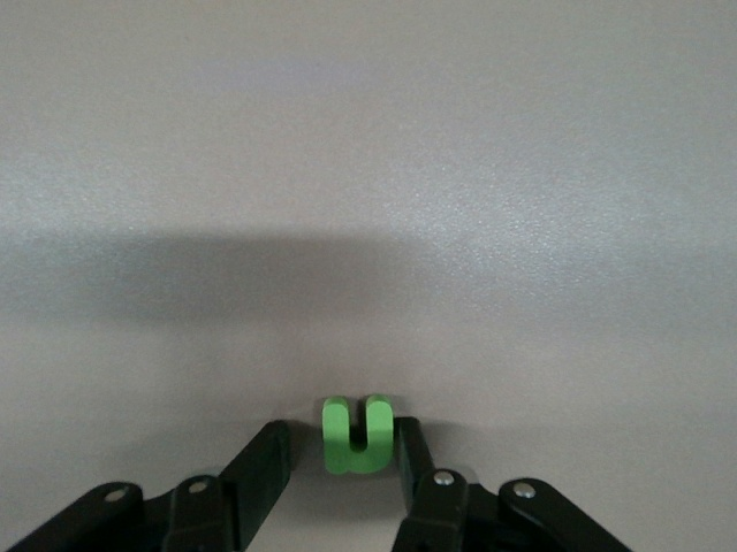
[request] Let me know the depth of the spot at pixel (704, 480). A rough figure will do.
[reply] Approximately 0.16m.
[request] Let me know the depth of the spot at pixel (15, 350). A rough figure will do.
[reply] Approximately 0.15m.
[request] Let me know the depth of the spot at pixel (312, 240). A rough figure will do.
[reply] Approximately 0.15m.
